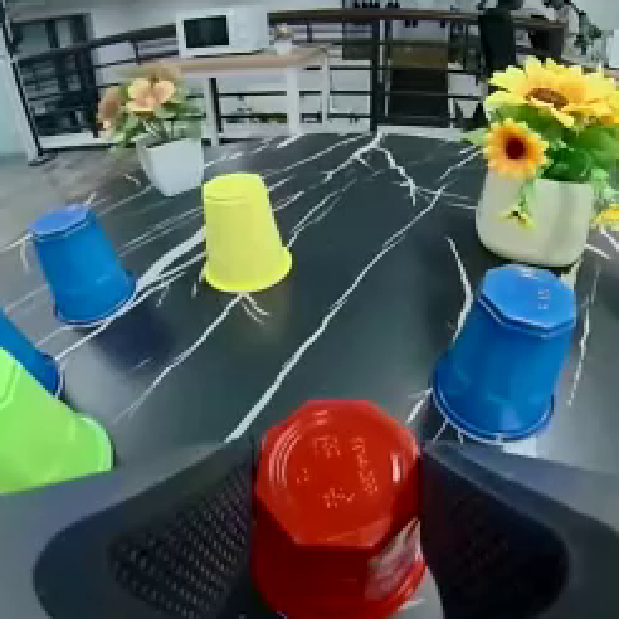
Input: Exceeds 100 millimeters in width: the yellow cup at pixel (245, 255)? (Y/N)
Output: N
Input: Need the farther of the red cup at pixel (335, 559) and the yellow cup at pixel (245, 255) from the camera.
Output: yellow cup
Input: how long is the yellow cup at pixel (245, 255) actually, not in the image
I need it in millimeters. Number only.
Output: 91
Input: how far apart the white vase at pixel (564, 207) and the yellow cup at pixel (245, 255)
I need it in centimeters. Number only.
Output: 26.3
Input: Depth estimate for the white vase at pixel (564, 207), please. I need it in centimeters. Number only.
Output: 28.6
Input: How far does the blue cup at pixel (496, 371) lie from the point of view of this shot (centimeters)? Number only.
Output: 17.2
